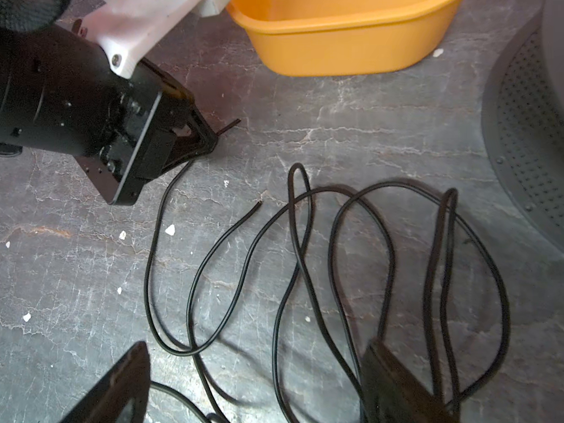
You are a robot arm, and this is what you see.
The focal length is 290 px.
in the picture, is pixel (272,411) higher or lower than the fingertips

lower

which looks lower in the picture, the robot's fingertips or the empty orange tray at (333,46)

the robot's fingertips

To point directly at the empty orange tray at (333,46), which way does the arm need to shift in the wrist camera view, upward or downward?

up

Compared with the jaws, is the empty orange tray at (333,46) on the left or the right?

right

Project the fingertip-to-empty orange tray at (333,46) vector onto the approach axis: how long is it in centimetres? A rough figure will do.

approximately 15 centimetres

